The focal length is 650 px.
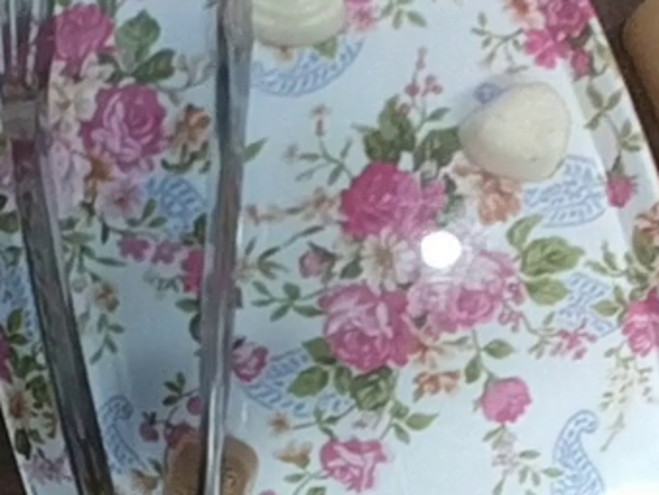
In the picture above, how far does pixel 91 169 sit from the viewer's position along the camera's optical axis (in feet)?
0.656

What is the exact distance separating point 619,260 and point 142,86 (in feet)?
0.540

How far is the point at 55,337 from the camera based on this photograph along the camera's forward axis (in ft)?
0.619

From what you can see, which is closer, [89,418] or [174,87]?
[89,418]

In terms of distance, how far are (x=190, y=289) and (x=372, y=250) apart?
0.056m

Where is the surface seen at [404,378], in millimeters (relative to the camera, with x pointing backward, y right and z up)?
(-191, 23, -39)

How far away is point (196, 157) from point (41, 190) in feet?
0.172

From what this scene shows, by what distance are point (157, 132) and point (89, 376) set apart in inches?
3.17

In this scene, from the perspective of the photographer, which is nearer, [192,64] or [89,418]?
[89,418]

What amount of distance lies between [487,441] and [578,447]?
0.100ft

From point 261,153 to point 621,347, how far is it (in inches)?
5.10

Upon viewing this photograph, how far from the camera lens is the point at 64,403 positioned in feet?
0.578

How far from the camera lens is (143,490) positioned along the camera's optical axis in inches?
7.42

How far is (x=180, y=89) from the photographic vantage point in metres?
0.202

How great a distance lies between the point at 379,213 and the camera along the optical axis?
0.197 metres

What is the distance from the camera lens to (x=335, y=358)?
19.2 centimetres

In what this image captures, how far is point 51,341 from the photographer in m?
0.188

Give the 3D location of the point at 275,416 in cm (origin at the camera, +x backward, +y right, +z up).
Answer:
(-19.0, -1.6, -5.1)

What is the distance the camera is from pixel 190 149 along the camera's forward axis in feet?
0.656

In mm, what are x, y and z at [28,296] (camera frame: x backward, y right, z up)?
(-197, -98, -16)
